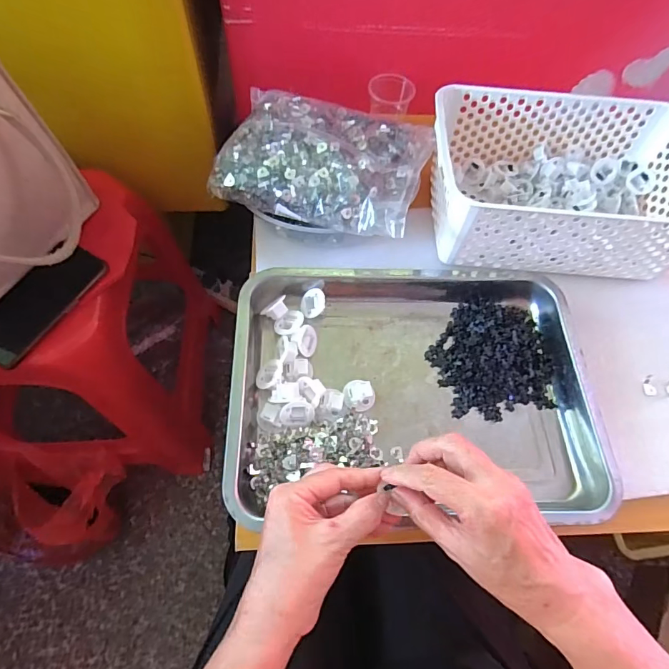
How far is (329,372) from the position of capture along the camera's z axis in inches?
18.76

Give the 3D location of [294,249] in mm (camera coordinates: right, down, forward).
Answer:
(-51, -110, 559)

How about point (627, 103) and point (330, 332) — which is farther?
point (627, 103)

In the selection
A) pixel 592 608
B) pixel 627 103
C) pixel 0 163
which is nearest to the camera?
pixel 592 608

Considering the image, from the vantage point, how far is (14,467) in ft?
2.679

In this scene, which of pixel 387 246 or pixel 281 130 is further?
pixel 387 246

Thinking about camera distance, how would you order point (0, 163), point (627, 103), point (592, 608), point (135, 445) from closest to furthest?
point (592, 608)
point (0, 163)
point (627, 103)
point (135, 445)

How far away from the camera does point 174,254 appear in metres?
0.926

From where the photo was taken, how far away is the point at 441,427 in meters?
0.458

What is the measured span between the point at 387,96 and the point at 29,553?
1139 millimetres

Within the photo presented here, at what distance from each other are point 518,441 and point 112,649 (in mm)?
880

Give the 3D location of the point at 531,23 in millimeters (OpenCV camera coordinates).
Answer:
(275, -433, 602)

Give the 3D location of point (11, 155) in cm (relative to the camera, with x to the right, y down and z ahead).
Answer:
(-35.1, -19.5, 47.0)

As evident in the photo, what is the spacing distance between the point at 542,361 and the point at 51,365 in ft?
1.976

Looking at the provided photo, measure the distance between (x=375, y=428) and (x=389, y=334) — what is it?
11.5 centimetres

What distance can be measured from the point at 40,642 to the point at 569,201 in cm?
121.2

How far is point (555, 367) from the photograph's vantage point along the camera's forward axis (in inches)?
18.97

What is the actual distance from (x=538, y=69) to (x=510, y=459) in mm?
580

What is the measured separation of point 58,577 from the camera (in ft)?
2.962

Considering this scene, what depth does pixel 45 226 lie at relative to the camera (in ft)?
1.836

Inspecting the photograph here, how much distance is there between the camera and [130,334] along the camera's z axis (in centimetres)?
108.3

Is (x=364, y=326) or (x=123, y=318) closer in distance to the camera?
(x=364, y=326)

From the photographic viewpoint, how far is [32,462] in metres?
0.827
